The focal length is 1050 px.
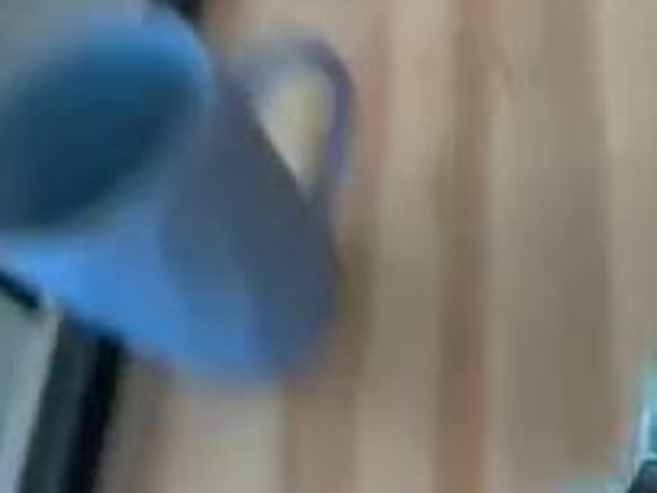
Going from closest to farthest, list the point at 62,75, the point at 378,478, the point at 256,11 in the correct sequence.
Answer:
the point at 378,478 < the point at 62,75 < the point at 256,11

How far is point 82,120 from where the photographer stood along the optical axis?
1.221 ft

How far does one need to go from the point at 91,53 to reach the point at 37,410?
0.127 metres

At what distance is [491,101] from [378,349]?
11.1cm

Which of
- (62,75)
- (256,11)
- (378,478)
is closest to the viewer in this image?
(378,478)

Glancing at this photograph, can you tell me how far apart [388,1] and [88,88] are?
155mm

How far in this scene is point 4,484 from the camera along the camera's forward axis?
1.276 feet

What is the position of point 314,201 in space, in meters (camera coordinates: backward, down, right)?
(-0.379, -0.015, -0.003)

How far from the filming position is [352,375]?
365 mm

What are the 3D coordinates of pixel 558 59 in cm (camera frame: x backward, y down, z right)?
(-40.7, -7.3, 9.0)

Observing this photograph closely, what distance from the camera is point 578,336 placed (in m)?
0.331

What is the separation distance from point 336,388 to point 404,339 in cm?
2.8

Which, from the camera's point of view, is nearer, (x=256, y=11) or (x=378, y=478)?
(x=378, y=478)

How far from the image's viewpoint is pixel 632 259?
339mm

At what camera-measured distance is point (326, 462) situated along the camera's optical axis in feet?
1.147

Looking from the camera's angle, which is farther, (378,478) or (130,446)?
(130,446)

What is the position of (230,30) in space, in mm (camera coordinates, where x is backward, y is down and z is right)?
(-507, -95, -39)

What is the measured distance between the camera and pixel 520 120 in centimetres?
39.8

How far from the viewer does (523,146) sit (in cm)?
39.0

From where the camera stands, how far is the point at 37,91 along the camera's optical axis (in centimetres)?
36.5

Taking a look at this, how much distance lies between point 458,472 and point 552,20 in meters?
0.195

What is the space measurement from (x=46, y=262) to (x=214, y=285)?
47mm
